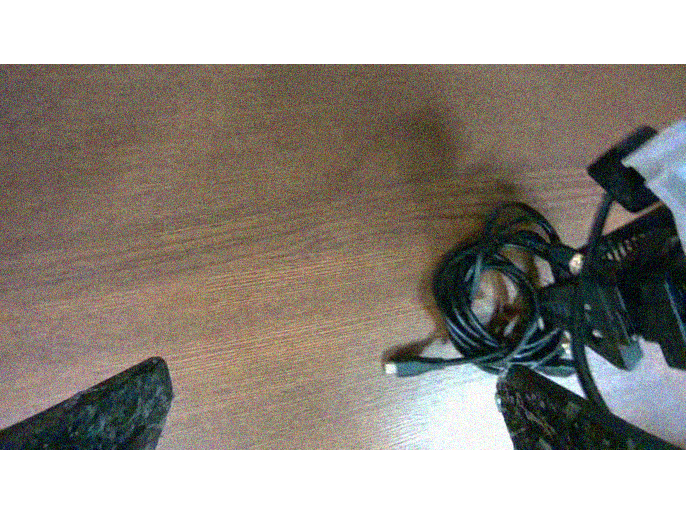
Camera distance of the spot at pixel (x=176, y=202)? 258 mm
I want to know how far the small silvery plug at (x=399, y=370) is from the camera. 283 mm
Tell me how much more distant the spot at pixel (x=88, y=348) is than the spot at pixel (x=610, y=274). 37 mm
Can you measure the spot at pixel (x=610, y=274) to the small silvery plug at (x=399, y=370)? 160 mm
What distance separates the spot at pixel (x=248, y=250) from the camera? 267 mm
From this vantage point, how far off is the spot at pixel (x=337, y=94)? 291 mm
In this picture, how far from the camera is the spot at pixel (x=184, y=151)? 262 mm
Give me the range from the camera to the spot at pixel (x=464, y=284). 291 mm
